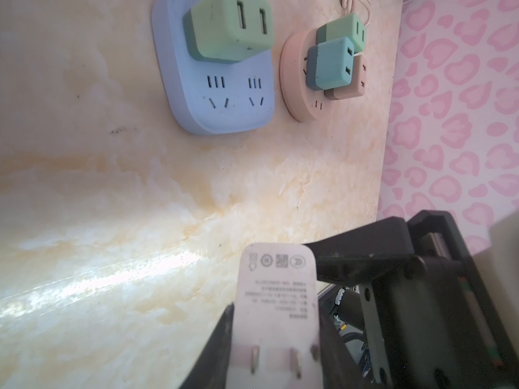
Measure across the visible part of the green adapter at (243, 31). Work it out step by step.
True size ≈ 5.0 cm
Edge pixels: (193, 31), (273, 31)
Apparent size = 273 - 193 = 80 px
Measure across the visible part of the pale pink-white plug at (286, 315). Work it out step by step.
True size ≈ 3.2 cm
Edge pixels: (233, 315), (319, 315)
Apparent size = 319 - 233 = 86 px
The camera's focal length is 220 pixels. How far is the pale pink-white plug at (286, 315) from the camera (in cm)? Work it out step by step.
Depth = focal length · true size / apparent size = 220 · 3.2 / 86 = 8.2 cm
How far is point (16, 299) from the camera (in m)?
0.12
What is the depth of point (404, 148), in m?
0.67
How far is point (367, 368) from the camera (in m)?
0.46
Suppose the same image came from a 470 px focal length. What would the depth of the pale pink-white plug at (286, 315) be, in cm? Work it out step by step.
Depth = focal length · true size / apparent size = 470 · 3.2 / 86 = 17.5 cm
